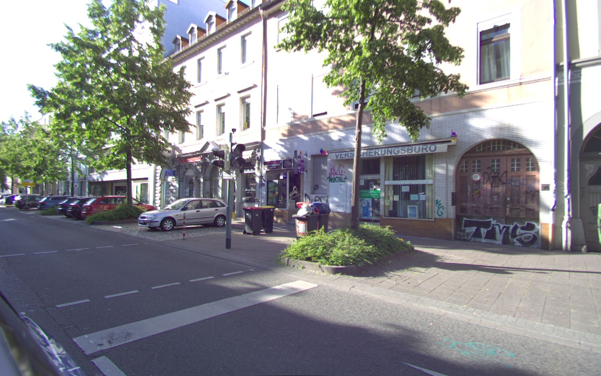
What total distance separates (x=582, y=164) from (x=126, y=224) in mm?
19142

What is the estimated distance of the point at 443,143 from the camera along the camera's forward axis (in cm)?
1109

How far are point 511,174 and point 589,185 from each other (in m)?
1.88

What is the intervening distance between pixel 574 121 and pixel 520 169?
1.83 metres

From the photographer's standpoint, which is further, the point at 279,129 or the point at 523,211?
the point at 279,129

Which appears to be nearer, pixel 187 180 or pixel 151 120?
pixel 151 120

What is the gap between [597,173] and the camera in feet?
29.1

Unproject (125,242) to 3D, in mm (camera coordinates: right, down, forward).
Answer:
(-5850, 1855, 10761)

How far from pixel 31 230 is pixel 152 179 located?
523 inches

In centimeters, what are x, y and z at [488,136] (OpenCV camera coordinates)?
(640, -162, 1039)

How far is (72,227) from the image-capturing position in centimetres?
1633

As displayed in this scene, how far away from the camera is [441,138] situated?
11361 mm

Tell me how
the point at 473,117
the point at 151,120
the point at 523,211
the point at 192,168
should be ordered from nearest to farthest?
1. the point at 523,211
2. the point at 473,117
3. the point at 151,120
4. the point at 192,168

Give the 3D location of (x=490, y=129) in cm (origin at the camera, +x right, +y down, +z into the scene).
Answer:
(646, -184, 1036)

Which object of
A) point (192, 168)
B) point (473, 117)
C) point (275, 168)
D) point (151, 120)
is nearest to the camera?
point (473, 117)

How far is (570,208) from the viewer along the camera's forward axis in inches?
352

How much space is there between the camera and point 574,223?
29.3 feet

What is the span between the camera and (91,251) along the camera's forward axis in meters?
8.78

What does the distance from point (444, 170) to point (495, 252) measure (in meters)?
3.31

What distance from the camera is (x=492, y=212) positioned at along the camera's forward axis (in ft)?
34.5

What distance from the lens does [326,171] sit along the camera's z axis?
15.0 meters

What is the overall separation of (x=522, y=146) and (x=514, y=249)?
325cm
